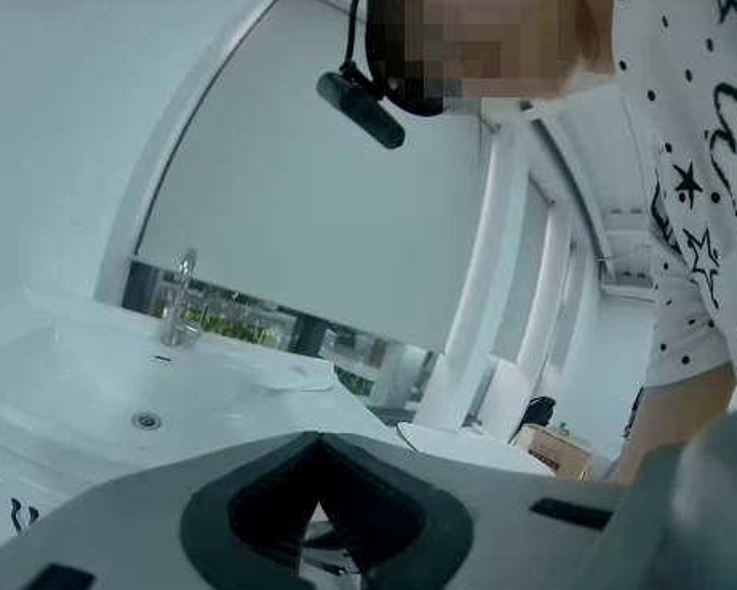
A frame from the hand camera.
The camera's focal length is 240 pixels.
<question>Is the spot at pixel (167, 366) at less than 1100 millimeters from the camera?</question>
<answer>Yes.</answer>
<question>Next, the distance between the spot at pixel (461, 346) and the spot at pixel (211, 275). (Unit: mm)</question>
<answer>1250 millimeters.</answer>
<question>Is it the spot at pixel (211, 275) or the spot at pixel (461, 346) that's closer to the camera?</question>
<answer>The spot at pixel (211, 275).</answer>
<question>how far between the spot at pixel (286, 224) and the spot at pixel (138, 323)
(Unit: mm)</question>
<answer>592 millimeters.</answer>
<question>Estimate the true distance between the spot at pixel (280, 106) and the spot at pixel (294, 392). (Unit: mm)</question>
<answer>1021 millimeters.</answer>
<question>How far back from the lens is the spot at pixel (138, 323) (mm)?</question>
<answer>449 millimeters.</answer>
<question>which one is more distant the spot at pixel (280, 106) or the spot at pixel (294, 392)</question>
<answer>The spot at pixel (280, 106).</answer>
